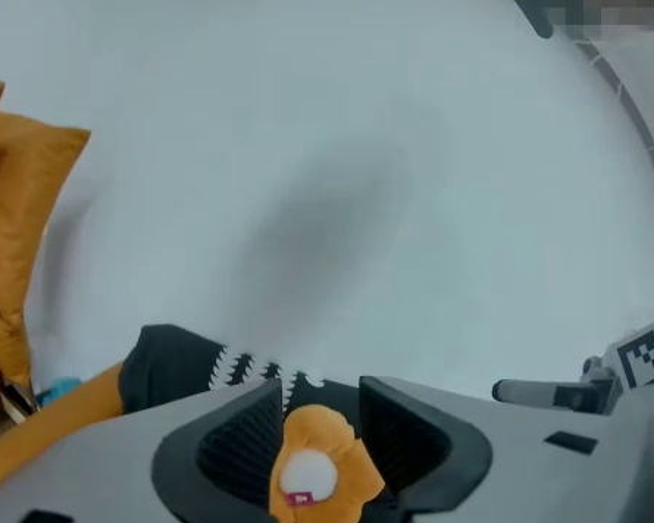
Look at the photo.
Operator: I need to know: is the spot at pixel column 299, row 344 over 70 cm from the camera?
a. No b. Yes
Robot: a
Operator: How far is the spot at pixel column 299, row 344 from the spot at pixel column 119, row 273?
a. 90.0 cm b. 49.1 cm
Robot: b
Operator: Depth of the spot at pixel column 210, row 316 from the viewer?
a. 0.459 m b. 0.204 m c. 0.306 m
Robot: a
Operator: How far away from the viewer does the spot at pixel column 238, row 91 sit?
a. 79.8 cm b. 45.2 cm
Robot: b
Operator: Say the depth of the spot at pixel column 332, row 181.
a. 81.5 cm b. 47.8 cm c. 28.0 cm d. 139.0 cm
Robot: b
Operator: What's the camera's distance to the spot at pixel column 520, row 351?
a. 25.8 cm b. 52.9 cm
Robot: b
